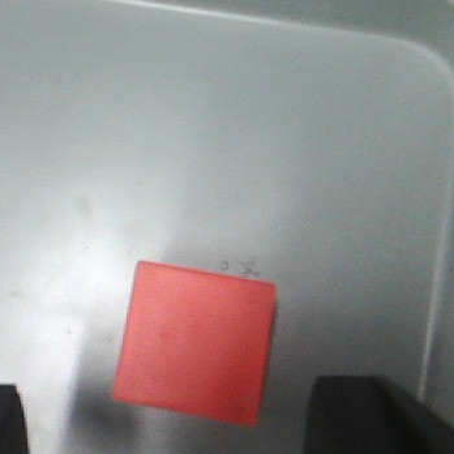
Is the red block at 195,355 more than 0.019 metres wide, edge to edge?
yes
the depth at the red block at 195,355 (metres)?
0.151 metres
